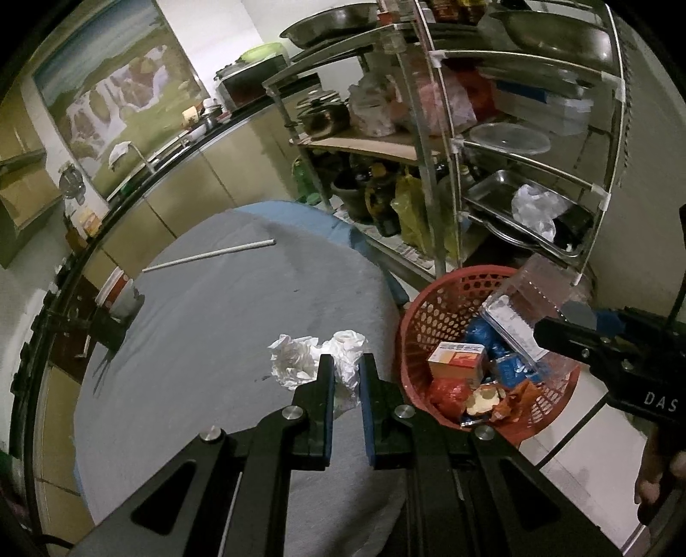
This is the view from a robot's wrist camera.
3D dist the surface at (x=481, y=270) to the surface at (x=459, y=95): 46.6 cm.
distant one of the surface at (x=344, y=318), the surface at (x=180, y=321): The surface at (x=180, y=321).
distance from camera to the surface at (x=363, y=214): 102.3 cm.
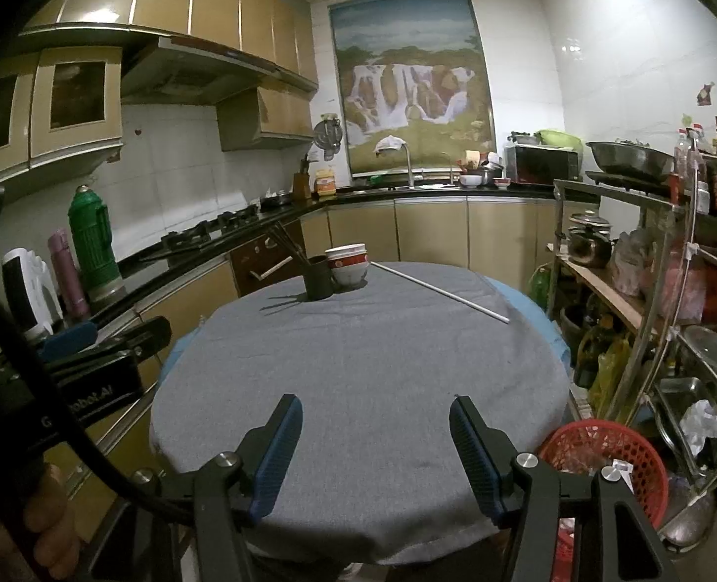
3D dist the surface at (x=496, y=139) to the surface at (x=179, y=267): 215.5 cm.
distant one of the surface at (x=253, y=466), the surface at (x=322, y=214): The surface at (x=322, y=214).
distance from camera to the surface at (x=179, y=267): 79.7 cm.
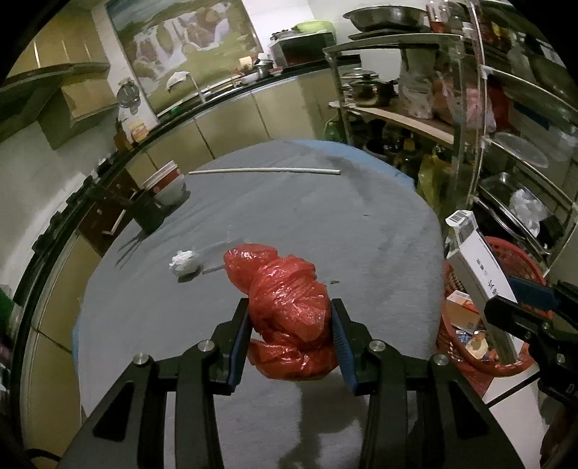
3D dist the surface at (x=107, y=283) to the surface at (x=401, y=313): 65.4 cm.
distant one of the surface at (x=401, y=313), the surface at (x=334, y=131): The surface at (x=334, y=131).
distance from camera to the surface at (x=428, y=122): 52.6 cm.
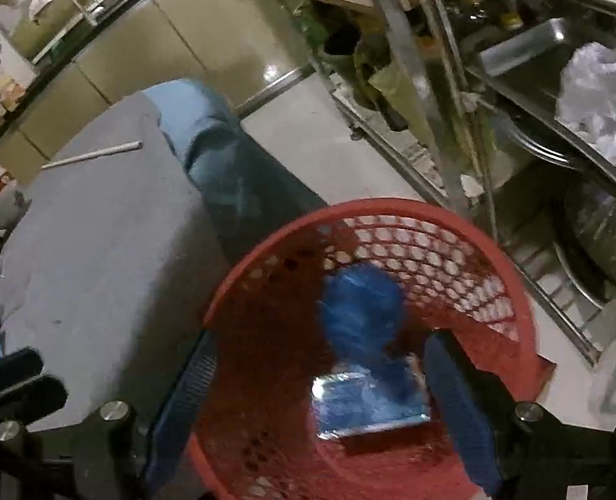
3D dist the surface at (x=80, y=54) to the surface at (x=93, y=114): 28.4 cm.
distant one of the surface at (x=459, y=231), the surface at (x=202, y=314): The surface at (x=202, y=314).
distance from camera to the surface at (x=41, y=13): 135.6 cm.
